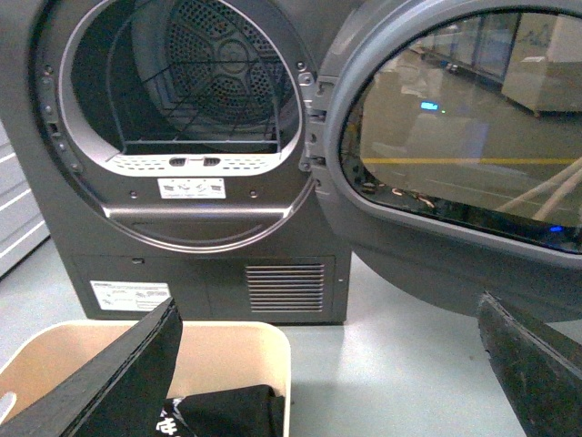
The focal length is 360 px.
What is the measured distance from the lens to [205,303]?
759 millimetres

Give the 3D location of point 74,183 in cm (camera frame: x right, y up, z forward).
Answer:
(-38.1, 7.0, 63.0)

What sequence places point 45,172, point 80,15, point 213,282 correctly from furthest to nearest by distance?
point 213,282 → point 45,172 → point 80,15

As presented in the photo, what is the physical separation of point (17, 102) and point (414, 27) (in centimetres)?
57.2

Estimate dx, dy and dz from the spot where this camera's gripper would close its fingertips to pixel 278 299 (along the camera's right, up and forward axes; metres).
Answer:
(-0.034, -0.137, 0.653)

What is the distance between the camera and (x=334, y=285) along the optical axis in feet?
2.395

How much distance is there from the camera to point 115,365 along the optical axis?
0.070m

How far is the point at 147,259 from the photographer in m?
0.698

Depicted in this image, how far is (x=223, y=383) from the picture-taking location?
578 millimetres

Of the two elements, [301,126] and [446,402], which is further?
[446,402]

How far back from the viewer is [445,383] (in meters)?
0.678

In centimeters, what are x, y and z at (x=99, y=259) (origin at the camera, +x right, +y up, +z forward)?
(-37.5, -7.2, 70.4)

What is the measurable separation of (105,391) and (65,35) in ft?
1.999

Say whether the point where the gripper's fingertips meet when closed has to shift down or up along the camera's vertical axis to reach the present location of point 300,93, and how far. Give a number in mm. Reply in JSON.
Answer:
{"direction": "up", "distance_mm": 208}

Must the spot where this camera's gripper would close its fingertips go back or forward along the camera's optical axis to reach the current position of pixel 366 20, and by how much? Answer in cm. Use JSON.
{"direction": "forward", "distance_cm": 30.0}

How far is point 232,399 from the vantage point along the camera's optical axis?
1.818 ft

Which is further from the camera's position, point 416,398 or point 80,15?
point 416,398

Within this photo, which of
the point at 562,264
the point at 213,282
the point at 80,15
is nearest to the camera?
the point at 562,264

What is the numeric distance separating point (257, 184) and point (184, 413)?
385mm

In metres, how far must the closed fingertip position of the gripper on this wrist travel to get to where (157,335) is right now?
0.042

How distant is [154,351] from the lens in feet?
0.269

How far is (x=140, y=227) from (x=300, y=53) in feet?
1.365

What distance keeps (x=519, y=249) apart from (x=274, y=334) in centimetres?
32.8

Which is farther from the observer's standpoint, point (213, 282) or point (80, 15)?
point (213, 282)

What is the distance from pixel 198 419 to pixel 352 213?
39.3 cm

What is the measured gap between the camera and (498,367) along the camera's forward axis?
0.090 metres

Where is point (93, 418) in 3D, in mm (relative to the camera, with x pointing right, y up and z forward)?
(-36, -35, 65)
